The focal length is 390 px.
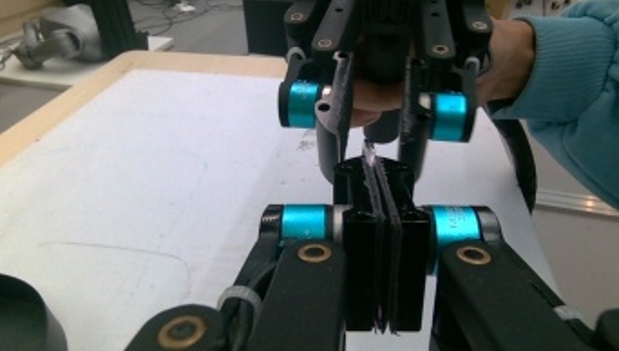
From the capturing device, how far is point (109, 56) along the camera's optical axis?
1354 mm

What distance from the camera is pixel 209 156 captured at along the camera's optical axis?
41.3 centimetres

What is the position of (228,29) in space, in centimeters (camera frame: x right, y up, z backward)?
(-54.9, 100.1, -271.6)

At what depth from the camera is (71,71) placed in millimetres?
2077

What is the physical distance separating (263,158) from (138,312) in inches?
7.38

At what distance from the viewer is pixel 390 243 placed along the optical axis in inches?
3.16

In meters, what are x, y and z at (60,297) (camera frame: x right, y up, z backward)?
(-0.173, -0.085, -0.282)

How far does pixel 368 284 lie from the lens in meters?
0.081

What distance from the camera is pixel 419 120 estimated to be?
0.124m

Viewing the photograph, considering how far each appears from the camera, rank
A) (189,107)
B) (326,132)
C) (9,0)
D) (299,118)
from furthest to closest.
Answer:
(9,0), (189,107), (299,118), (326,132)

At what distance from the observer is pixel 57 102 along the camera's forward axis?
21.51 inches

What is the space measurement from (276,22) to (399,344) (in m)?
2.044

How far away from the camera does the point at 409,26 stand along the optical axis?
0.588 feet

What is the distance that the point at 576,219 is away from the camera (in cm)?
127.6

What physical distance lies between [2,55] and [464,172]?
2.750 meters

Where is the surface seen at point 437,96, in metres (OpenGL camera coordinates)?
(0.043, 0.027, -0.130)

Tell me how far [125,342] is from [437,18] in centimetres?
25.7

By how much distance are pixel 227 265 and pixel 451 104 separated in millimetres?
225

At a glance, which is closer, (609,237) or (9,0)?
(609,237)

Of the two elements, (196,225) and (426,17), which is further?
(196,225)

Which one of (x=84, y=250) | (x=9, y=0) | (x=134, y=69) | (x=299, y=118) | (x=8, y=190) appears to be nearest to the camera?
(x=299, y=118)

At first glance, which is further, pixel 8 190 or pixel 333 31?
pixel 8 190

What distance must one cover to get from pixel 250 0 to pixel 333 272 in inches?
87.55
